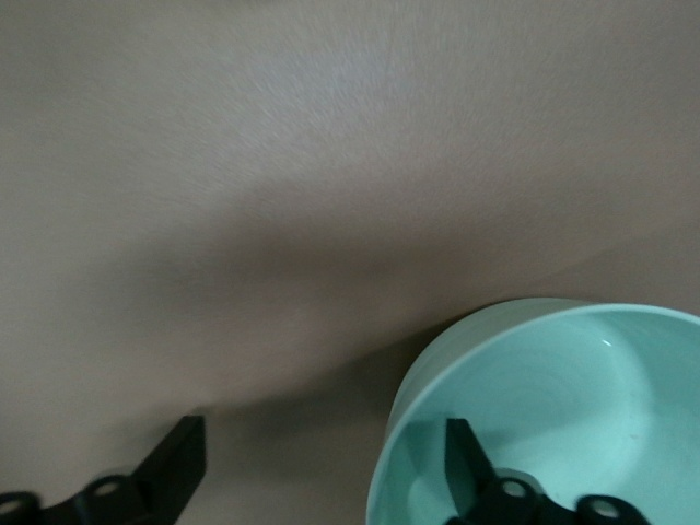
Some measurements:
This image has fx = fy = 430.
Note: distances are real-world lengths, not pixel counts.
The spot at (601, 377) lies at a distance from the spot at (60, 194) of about 7.7 inches.
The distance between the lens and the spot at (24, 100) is 5.1 inches.
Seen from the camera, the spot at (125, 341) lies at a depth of 5.8 inches.
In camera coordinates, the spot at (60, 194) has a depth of 5.3 inches.
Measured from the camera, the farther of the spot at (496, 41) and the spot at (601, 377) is the spot at (601, 377).
